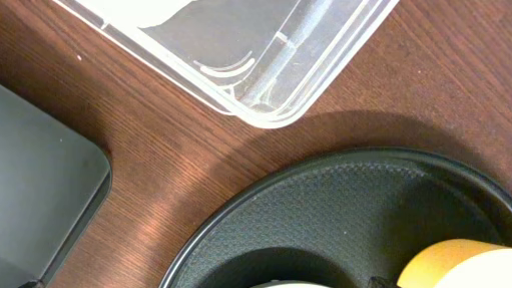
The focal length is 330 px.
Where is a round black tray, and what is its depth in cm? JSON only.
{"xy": [330, 225], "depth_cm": 27.2}
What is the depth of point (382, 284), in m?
0.087
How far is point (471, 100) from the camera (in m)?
0.263
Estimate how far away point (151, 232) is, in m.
0.263
